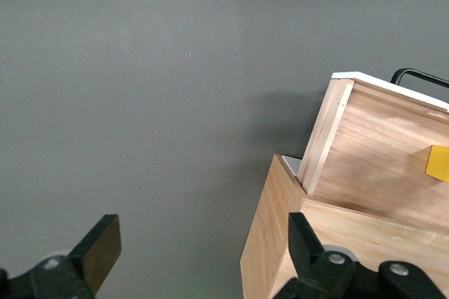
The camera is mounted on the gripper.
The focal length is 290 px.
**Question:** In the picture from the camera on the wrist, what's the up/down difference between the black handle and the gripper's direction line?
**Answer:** Target offset 112 mm up.

